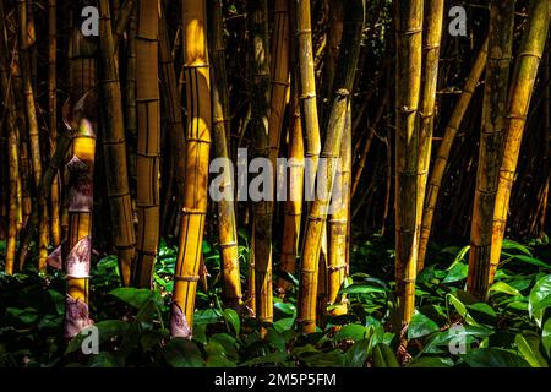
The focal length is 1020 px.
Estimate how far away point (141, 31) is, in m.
4.17
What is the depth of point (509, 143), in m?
4.72
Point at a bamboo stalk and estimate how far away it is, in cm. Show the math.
Location: (80, 218)
Edge pixels: (72, 336), (87, 93)
Size in the image = sqrt((87 - 72)**2 + (336 - 93)**2) = 243 px
Physical size ~ 95.0 cm
Distance = focal length * physical size / size in the image = 1020 * 95.0 / 243 = 398.8 cm
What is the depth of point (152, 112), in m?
4.36
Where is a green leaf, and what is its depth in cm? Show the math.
Location: (494, 358)
Edge pixels: (462, 357), (529, 365)
Size in the image = sqrt((529 - 462)**2 + (365 - 357)**2) = 67 px
Physical size ~ 25.3 cm
Distance = focal length * physical size / size in the image = 1020 * 25.3 / 67 = 385.2 cm
